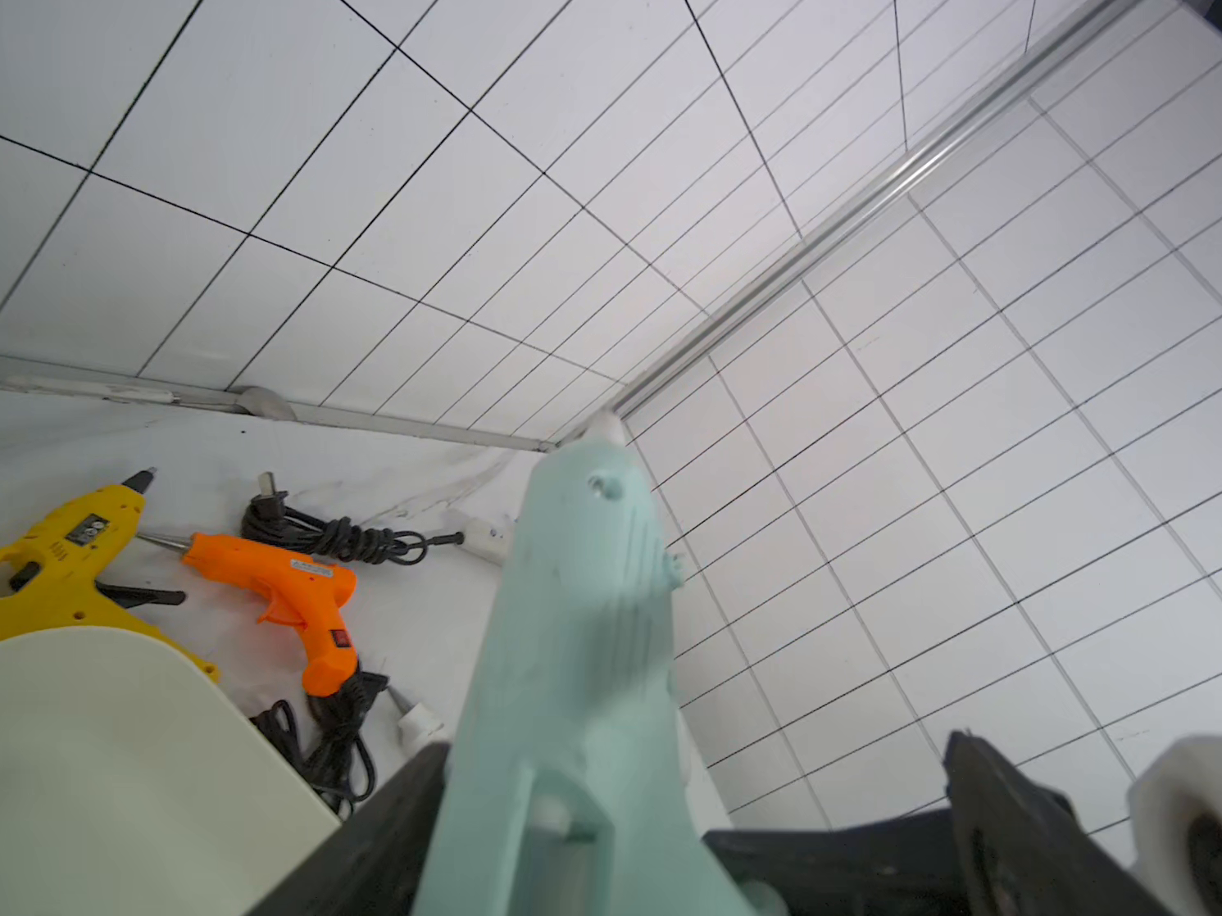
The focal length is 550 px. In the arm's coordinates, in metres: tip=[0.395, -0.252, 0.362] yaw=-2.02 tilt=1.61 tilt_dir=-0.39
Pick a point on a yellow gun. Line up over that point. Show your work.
Yellow gun: at (70, 544)
Going straight down, the gripper lands: below the picture
Offset right in the picture ≈ -0.149 m
Offset up in the picture ≈ 0.191 m
Picture right, in the arm's axes = (cos(yaw), sin(yaw)) = (cos(-2.02), sin(-2.02)) = (-0.434, -0.901)
Picture up, in the arm's axes = (-sin(yaw), cos(yaw)) = (0.901, -0.434)
Move = offset right × picture right + offset up × picture up = -0.149 × (-0.434, -0.901) + 0.191 × (0.901, -0.434) = (0.237, 0.051) m
Goal = tip + move = (0.395, -0.252) + (0.237, 0.051) = (0.632, -0.201) m
Distance to move = √(0.237² + 0.051²) = 0.242 m
Lined up before the move (within 0.02 m)? 0.242 ≥ 0.02, so no
